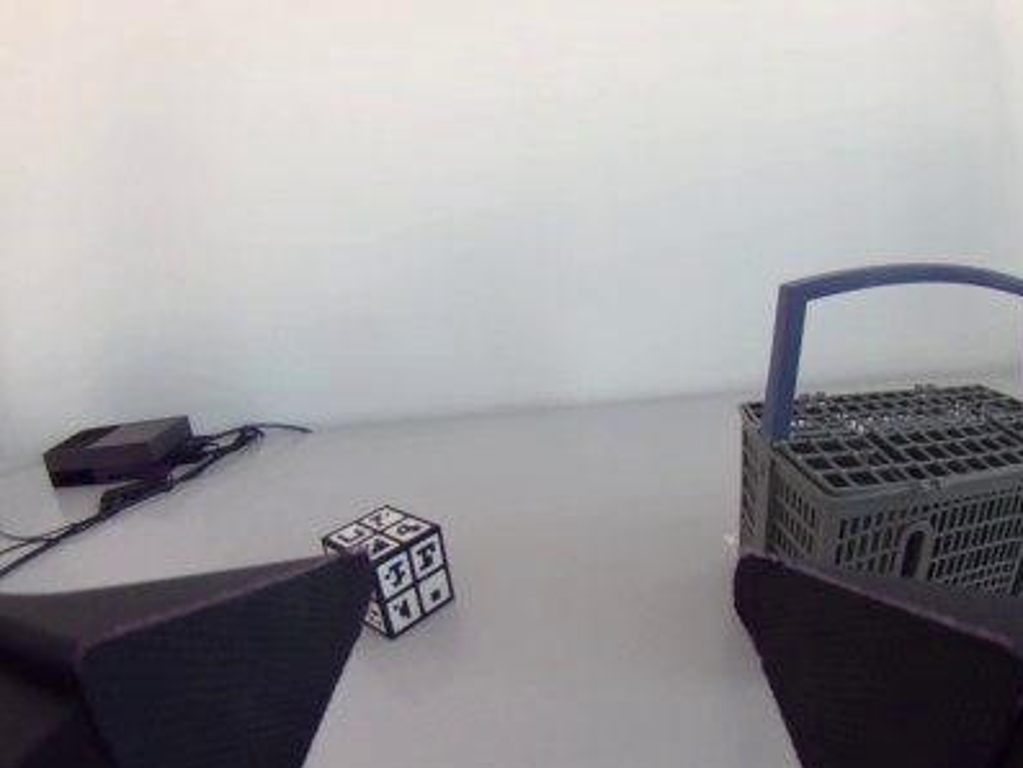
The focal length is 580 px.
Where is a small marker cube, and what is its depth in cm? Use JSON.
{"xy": [403, 542], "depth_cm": 36.0}
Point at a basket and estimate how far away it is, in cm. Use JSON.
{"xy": [923, 485], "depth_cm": 23.6}
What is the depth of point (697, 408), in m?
0.745
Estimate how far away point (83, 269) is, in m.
0.715
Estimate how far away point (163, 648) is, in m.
0.050
